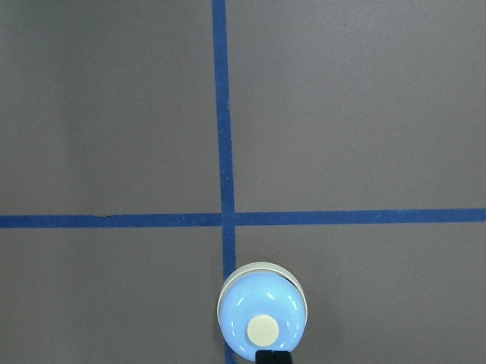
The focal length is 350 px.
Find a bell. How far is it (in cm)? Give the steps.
Pixel: (261, 317)
Edge pixels: (218, 320), (304, 298)
Apparent span = sqrt((304 - 218)**2 + (320 - 298)**2) = 89 px
Physical span ~ 6.1 cm
Depth = focal length * physical span / apparent span = 350 * 6.1 / 89 = 24.0 cm
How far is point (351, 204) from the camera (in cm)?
25.4
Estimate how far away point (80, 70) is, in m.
0.26
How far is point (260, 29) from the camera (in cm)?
25.2
